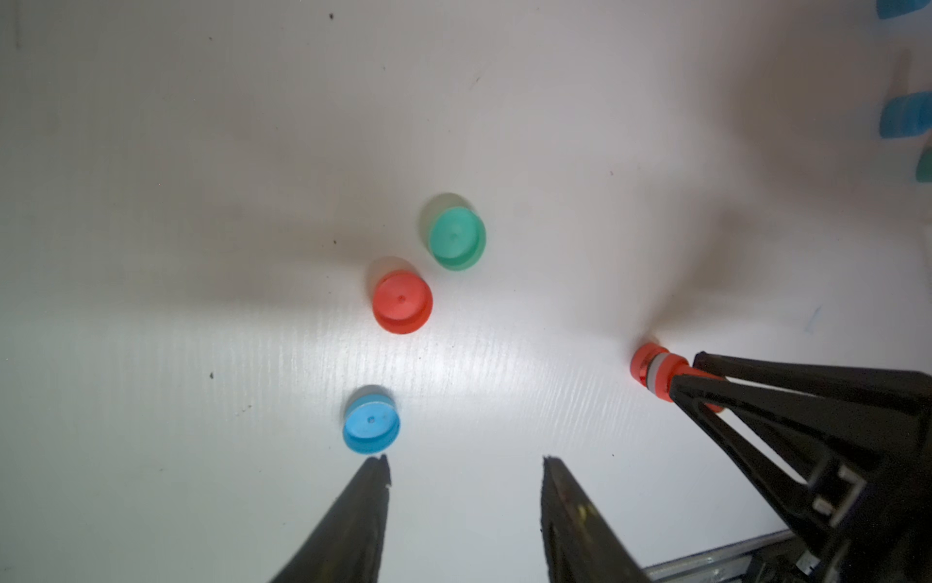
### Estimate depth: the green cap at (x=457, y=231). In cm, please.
About 14.8 cm.

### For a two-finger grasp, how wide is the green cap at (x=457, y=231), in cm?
About 2.6 cm.

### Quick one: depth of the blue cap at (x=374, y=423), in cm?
About 15.8 cm.

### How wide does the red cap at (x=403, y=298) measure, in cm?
About 2.6 cm.

